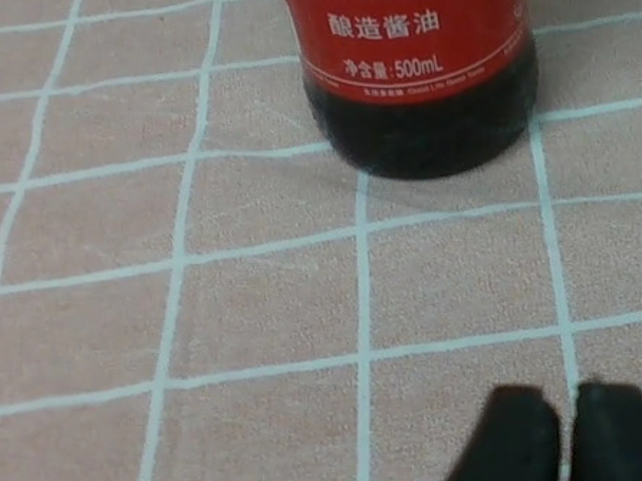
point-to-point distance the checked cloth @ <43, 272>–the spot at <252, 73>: 8.8 cm
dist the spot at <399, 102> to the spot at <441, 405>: 7.8 cm
